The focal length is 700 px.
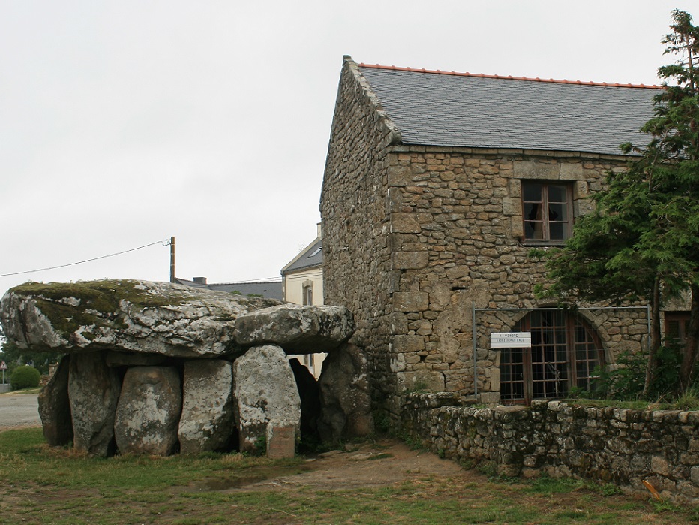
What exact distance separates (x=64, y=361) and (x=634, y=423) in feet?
26.8

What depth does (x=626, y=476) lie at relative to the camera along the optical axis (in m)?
5.89

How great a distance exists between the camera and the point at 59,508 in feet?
21.1

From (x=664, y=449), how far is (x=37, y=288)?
789cm

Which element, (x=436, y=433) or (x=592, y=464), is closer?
(x=592, y=464)

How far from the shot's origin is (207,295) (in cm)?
1048

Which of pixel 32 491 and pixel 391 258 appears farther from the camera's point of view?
pixel 391 258

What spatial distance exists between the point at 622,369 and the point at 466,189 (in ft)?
13.5

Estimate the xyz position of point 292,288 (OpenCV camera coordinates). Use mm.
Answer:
(-2400, 1081, 29775)

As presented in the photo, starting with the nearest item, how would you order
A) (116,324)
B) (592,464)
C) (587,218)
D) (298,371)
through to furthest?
(592,464) < (587,218) < (116,324) < (298,371)

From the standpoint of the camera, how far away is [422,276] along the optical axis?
10504mm

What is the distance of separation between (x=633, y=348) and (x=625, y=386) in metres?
4.05

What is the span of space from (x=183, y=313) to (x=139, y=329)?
615 millimetres

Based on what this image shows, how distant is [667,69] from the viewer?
23.8 feet

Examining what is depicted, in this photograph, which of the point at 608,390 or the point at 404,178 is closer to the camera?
the point at 608,390

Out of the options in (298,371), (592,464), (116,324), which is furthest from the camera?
(298,371)

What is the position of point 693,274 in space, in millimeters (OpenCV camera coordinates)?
(3247, 113, 6613)

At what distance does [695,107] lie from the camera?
703cm

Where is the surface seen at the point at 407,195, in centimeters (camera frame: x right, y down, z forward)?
(88, -101, 1061)

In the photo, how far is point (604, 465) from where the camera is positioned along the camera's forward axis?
611 centimetres

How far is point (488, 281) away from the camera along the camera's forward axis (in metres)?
10.8

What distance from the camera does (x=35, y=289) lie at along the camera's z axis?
9.46 m

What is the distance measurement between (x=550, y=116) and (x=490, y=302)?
4.02 metres
